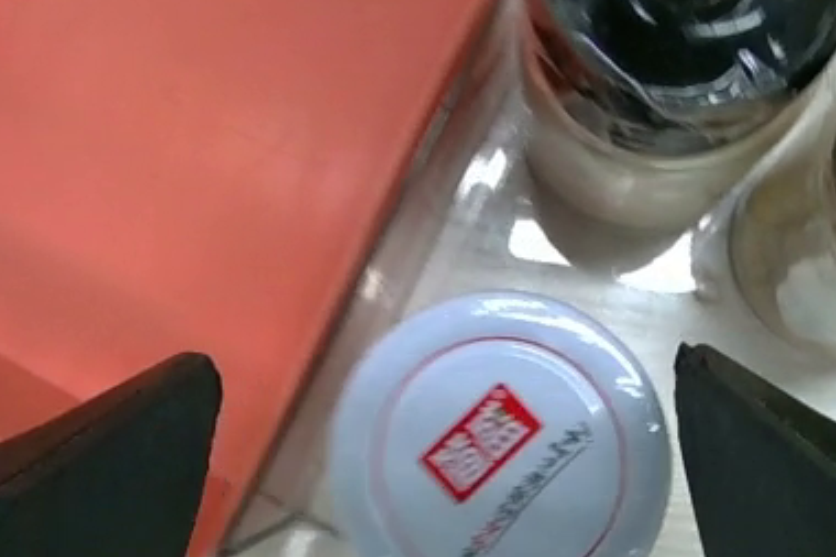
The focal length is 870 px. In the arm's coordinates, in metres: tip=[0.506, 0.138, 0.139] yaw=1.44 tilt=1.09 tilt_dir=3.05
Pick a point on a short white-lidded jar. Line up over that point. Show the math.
Short white-lidded jar: at (498, 459)
Going straight down, the gripper lands at: (449, 370)
Error right in the picture ≈ 0.008 m
Error up in the picture ≈ -0.016 m
Picture right, in the arm's axes = (cos(yaw), sin(yaw)) = (cos(1.44), sin(1.44)) = (0.130, 0.991)
Picture up, in the arm's axes = (-sin(yaw), cos(yaw)) = (-0.991, 0.130)
Move = error right × picture right + error up × picture up = 0.008 × (0.130, 0.991) + (-0.016) × (-0.991, 0.130) = (0.017, 0.006) m
Target = tip + move = (0.506, 0.138) + (0.017, 0.006) = (0.523, 0.144) m
Length of the move = √(0.017² + 0.006²) = 0.018 m
Lined up already (within 0.02 m)? 0.018 < 0.02, so yes
